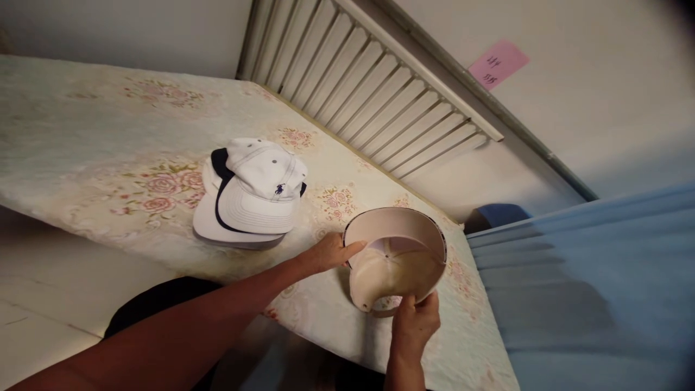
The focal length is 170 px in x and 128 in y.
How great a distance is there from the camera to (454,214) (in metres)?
1.178

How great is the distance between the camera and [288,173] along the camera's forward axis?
32.3cm

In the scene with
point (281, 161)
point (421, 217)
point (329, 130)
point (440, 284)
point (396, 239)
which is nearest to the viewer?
point (421, 217)

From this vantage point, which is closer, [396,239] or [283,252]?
[283,252]

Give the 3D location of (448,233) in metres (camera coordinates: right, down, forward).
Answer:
(0.525, 0.256, 0.902)

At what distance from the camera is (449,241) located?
850 millimetres

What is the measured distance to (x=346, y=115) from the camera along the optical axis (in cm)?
88.3

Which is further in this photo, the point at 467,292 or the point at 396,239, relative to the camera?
the point at 467,292

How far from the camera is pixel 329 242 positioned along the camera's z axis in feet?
0.930

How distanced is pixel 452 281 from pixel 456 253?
222 millimetres

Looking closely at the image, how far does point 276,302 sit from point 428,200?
3.381 feet

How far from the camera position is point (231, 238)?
0.933ft

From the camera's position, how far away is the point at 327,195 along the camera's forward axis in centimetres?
55.9

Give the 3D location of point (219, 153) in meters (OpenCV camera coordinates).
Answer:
(-0.250, -0.112, 0.344)

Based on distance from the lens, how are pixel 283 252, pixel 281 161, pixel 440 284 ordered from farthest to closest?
pixel 440 284 > pixel 283 252 > pixel 281 161

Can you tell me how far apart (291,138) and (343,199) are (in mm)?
370

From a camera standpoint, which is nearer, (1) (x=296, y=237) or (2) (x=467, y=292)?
(1) (x=296, y=237)

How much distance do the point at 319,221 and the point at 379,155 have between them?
683mm

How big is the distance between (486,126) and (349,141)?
2.038ft

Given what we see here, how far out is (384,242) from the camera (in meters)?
0.411

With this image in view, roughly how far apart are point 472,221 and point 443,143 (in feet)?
2.323

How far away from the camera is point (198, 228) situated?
0.288m

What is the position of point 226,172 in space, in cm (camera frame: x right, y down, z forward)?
(-23.0, -6.0, 33.4)
